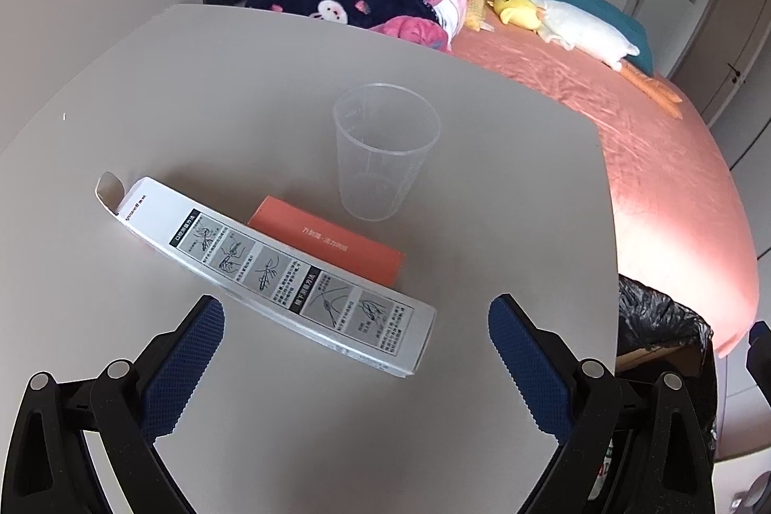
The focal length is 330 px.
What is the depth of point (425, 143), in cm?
12.6
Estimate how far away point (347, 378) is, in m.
0.122
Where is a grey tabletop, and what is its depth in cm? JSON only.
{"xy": [90, 143], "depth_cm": 17.5}
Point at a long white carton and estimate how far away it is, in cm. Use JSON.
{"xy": [277, 276], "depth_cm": 11.5}
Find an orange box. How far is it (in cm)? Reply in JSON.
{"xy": [330, 247], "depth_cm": 13.1}
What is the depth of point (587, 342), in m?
0.136
